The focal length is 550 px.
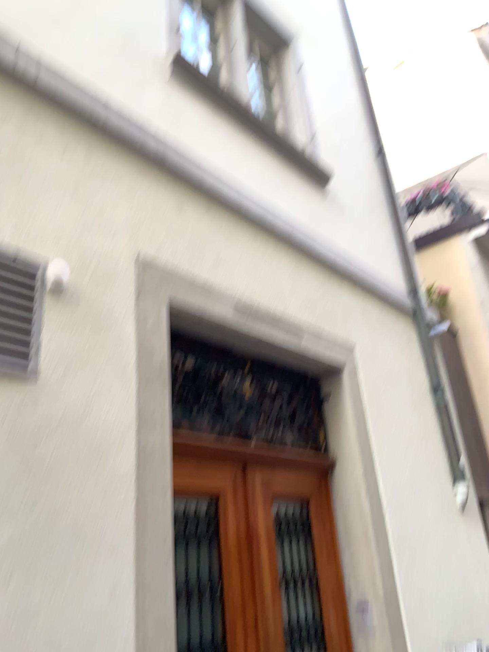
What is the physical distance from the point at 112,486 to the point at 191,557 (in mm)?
863

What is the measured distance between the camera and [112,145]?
278cm

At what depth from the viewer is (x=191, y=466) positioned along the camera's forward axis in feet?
9.25

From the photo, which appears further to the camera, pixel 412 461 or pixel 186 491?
pixel 412 461

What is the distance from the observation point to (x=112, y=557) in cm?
200

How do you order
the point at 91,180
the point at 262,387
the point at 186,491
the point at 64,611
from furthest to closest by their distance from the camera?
1. the point at 262,387
2. the point at 186,491
3. the point at 91,180
4. the point at 64,611

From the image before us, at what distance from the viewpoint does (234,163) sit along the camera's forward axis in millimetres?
3672

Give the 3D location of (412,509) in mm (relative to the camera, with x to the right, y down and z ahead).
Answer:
(1190, 1318, 3885)

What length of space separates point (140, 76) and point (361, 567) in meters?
3.22

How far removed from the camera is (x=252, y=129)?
13.5ft

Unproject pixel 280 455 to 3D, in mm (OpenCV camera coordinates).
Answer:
(209, 792, 3283)

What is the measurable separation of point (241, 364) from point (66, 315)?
1.37 metres

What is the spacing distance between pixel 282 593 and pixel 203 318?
1627mm

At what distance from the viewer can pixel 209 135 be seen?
3.55 meters

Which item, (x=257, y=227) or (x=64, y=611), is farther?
(x=257, y=227)

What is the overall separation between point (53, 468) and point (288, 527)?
70.7 inches

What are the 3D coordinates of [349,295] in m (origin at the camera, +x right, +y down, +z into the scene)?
(0.82, -0.23, 4.34)

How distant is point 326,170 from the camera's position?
15.7 feet

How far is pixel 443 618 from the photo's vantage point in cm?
377

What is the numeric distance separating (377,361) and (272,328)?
1.36 m

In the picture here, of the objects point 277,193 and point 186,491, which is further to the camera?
point 277,193

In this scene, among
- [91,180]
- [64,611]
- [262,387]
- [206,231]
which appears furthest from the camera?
[262,387]

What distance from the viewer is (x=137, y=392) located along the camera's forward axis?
2.36 m
